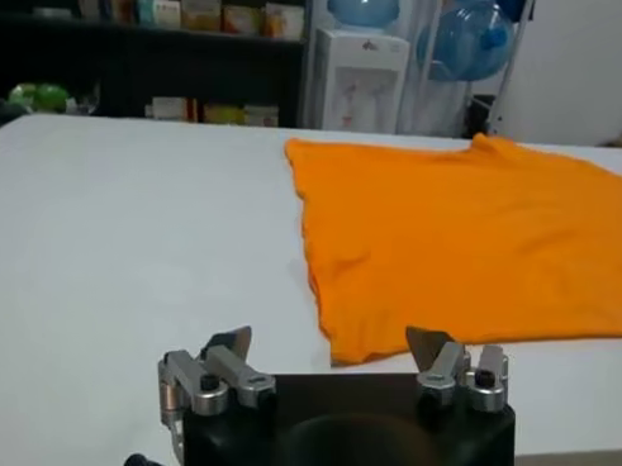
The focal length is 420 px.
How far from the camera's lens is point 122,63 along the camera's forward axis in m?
1.695

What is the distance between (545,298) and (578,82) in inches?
83.30

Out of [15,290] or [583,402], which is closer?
[583,402]

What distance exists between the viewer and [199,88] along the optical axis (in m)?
1.771

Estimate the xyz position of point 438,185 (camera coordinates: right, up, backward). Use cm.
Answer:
(17.1, 6.3, -56.1)

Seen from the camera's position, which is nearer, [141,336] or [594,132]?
[141,336]

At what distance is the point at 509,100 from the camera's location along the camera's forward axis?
201.2 cm

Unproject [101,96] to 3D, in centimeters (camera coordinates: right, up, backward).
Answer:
(-87.2, 56.7, -174.2)

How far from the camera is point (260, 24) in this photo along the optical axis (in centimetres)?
161.4

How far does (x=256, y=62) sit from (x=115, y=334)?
65.25 inches

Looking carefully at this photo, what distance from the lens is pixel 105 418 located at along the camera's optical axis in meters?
0.233

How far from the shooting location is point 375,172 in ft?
1.874

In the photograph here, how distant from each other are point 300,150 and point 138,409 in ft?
1.452

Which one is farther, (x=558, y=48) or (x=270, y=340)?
(x=558, y=48)

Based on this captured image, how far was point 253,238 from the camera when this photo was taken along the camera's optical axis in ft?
1.344

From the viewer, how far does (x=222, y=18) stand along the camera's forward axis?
5.255 ft

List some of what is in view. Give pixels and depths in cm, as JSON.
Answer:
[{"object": "T-shirt", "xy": [501, 239], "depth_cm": 44.4}]

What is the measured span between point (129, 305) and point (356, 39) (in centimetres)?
136.3
